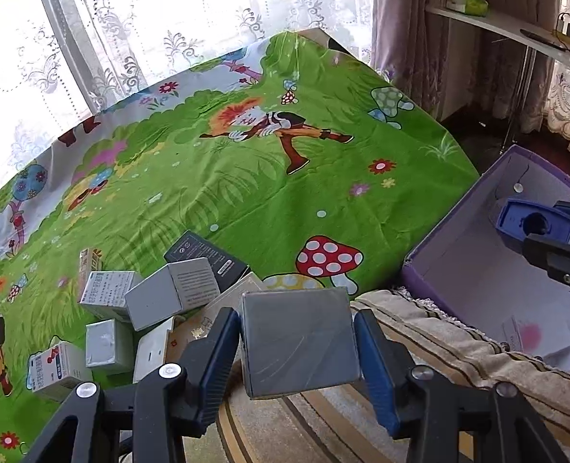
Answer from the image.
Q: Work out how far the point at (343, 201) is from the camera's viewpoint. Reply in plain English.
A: The point at (343, 201) appears at a camera distance of 32.6 centimetres.
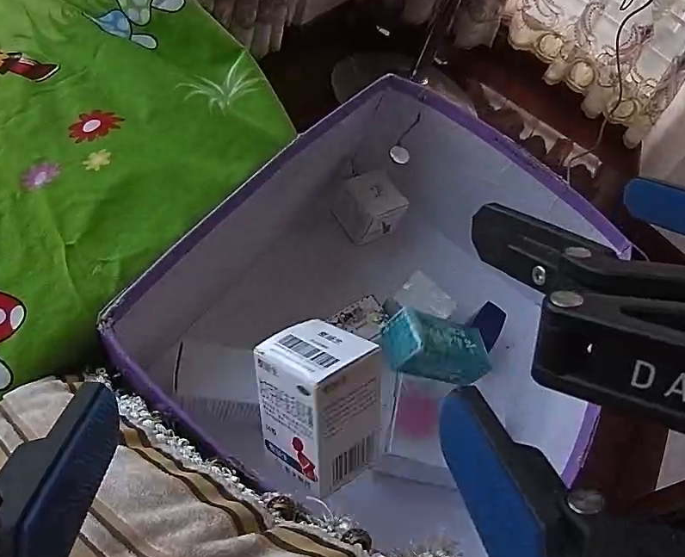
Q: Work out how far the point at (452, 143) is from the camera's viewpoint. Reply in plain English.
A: The point at (452, 143) appears at a camera distance of 42.2 centimetres.
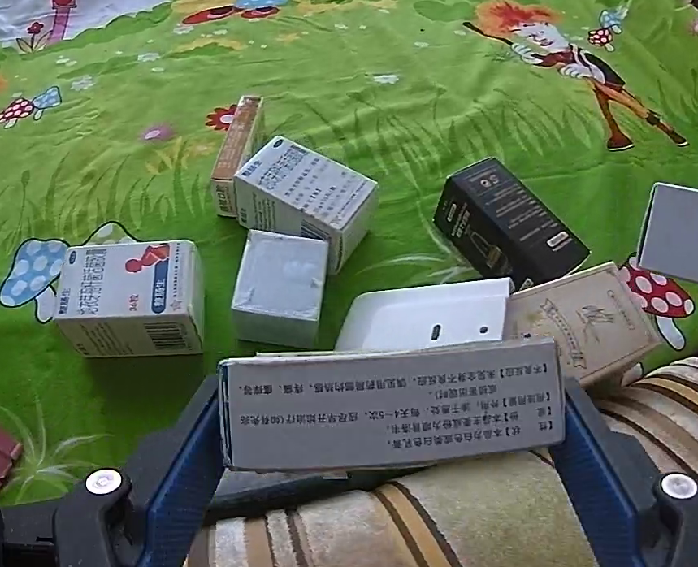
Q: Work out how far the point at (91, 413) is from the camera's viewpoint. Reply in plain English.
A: The point at (91, 413) appears at a camera distance of 21.9 centimetres.
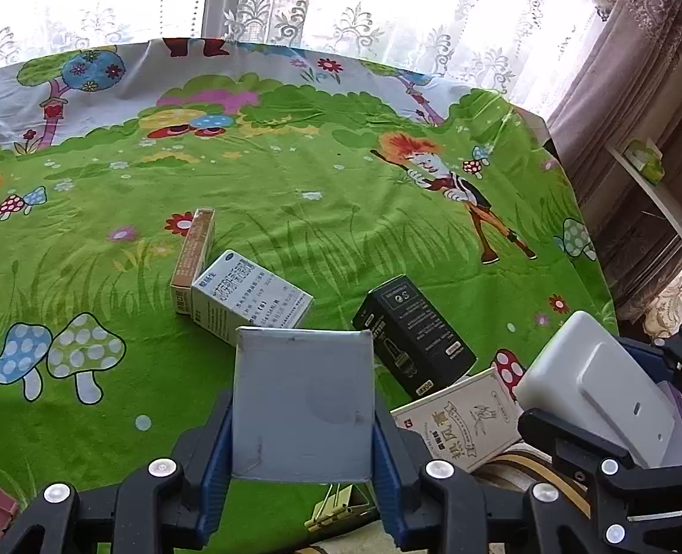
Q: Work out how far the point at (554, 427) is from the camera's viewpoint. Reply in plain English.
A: The point at (554, 427) appears at a camera distance of 11.7 centimetres.
